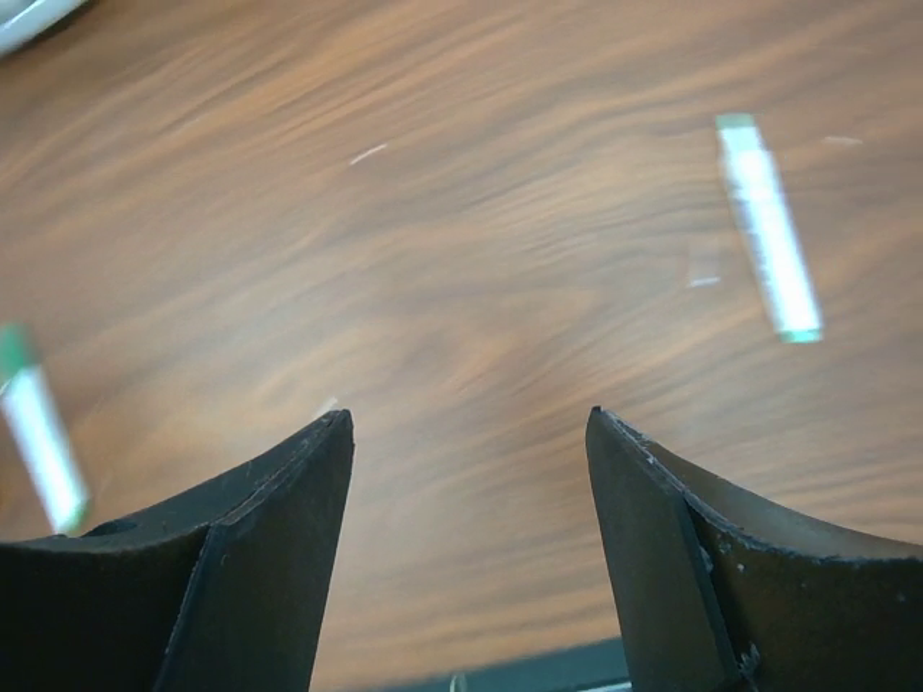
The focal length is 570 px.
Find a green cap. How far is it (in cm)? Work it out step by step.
Pixel: (18, 356)
Edge pixels: (18, 326), (18, 372)
Size in pixels = 372 - 326 = 46 px
True size: about 2.8 cm
Depth = focal length * true size / size in pixels = 570 * 2.8 / 46 = 34.7 cm
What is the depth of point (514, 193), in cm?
29.0
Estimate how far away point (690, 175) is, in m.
0.276
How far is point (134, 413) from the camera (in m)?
0.331
